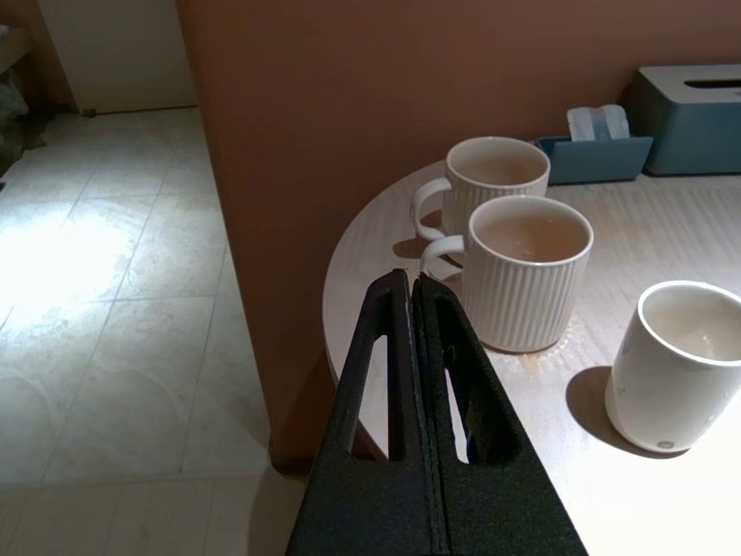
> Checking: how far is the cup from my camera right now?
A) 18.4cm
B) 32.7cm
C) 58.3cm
B)
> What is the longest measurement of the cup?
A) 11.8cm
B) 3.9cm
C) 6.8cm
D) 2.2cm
A)
